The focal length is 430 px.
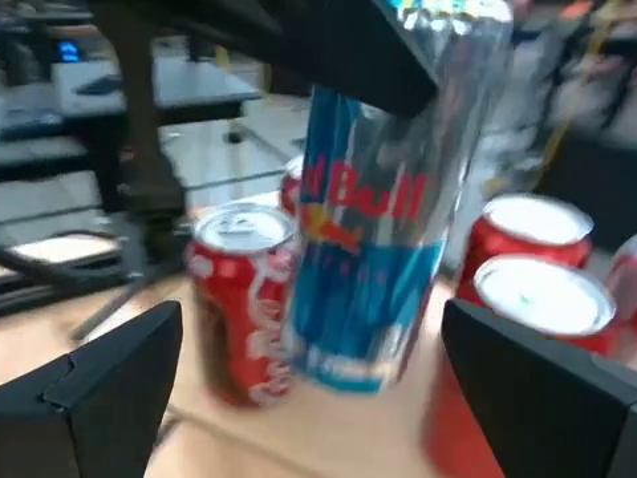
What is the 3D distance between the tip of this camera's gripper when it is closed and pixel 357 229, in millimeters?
34

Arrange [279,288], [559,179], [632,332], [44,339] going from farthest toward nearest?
[559,179], [44,339], [632,332], [279,288]

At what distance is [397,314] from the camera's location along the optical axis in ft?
0.475

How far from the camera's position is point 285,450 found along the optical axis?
257mm

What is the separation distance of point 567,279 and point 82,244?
69.0cm

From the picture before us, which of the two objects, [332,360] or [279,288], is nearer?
[332,360]

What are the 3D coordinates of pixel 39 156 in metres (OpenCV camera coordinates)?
(-0.580, -0.173, 0.844)

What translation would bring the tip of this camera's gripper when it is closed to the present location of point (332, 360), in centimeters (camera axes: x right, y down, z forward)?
(0.4, 2.4, 4.4)

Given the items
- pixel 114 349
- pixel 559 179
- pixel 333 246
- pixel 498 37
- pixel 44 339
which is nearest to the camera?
pixel 114 349

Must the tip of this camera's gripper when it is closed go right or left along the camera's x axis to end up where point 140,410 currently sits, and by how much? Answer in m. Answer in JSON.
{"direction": "left", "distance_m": 0.034}

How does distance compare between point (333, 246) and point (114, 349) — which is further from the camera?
point (333, 246)

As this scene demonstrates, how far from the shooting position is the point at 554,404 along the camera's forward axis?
7.5 centimetres

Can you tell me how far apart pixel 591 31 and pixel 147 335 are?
3.365 meters

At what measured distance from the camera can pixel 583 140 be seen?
7.533 feet

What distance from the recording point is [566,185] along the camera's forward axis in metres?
2.392

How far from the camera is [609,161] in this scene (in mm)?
2241

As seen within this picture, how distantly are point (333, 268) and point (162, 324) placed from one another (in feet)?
0.214

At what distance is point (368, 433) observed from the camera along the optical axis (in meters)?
0.272

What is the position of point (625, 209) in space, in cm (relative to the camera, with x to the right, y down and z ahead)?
(149.6, -14.6, 224.5)

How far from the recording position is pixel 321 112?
12.8 centimetres

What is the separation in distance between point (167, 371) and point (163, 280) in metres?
0.567

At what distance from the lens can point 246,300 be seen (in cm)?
22.6

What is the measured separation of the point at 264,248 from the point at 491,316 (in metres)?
0.144

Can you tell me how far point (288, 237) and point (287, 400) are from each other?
120 mm

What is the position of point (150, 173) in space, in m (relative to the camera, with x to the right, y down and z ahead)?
(-0.214, -0.084, 0.533)

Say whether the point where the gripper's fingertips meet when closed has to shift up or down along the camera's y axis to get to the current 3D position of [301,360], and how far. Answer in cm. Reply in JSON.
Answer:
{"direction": "down", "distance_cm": 2.6}

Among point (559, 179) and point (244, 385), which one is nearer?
point (244, 385)
